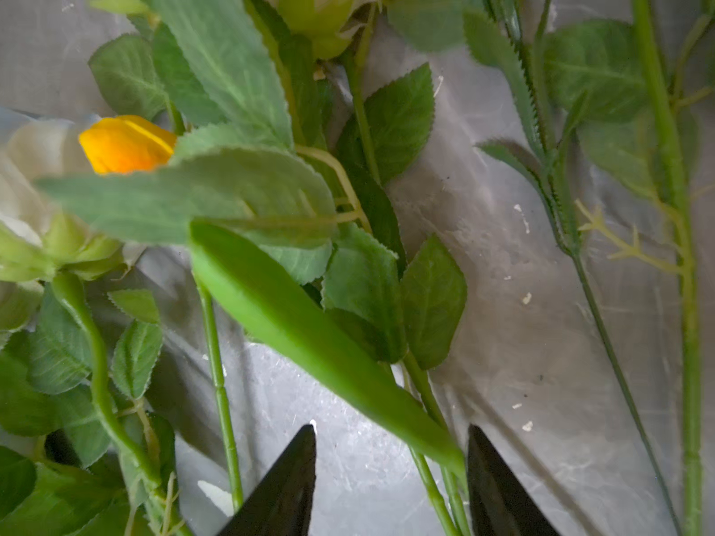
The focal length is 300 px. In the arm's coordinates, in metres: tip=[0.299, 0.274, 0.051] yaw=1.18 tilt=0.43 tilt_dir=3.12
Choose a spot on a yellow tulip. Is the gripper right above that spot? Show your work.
Yellow tulip: pixel (126, 145)
Going straight down, the gripper lands at: (402, 380)
Offset right in the picture ≈ -0.089 m
Offset up in the picture ≈ 0.089 m
Picture right, in the arm's axes = (cos(yaw), sin(yaw)) = (cos(1.18), sin(1.18)) = (0.381, 0.925)
Picture up, in the arm's axes = (-sin(yaw), cos(yaw)) = (-0.925, 0.381)
Move = offset right × picture right + offset up × picture up = -0.089 × (0.381, 0.925) + 0.089 × (-0.925, 0.381) = (-0.116, -0.048) m
Target = tip + move = (0.299, 0.274) + (-0.116, -0.048) = (0.183, 0.226) m
Distance to move = √((-0.116)² + (-0.048)²) = 0.126 m
Lined up (within 0.02 m)? 0.126 ≥ 0.02, so no
